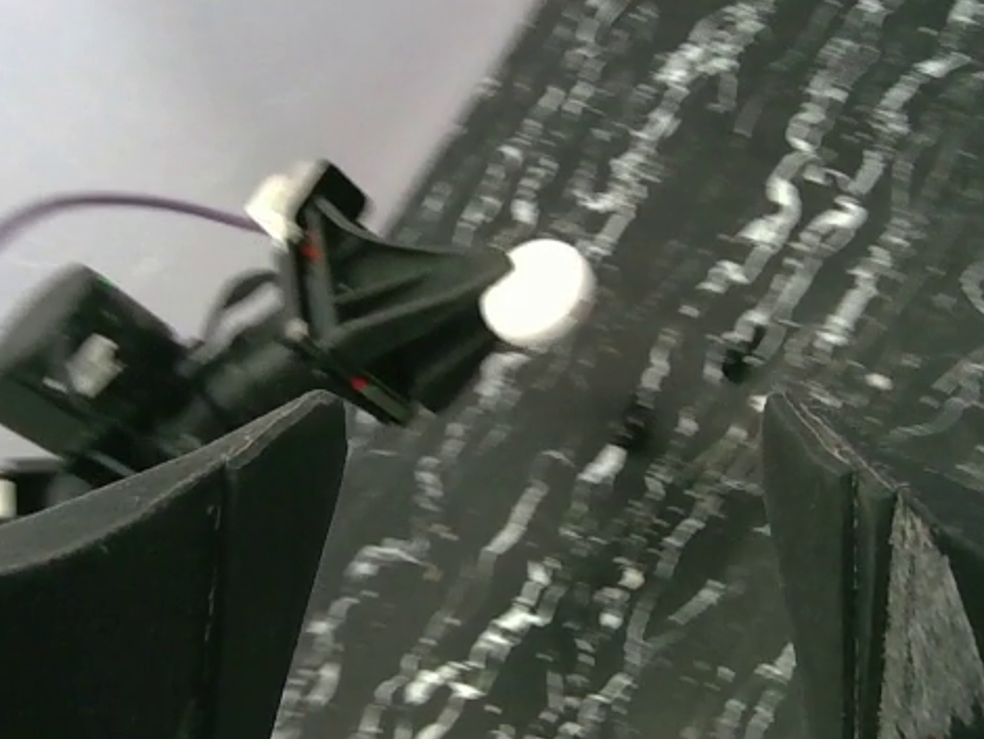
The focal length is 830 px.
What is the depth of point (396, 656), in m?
0.480
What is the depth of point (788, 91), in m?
0.512
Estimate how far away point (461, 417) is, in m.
0.551
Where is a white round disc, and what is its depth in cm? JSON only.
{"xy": [541, 300], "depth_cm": 34.6}
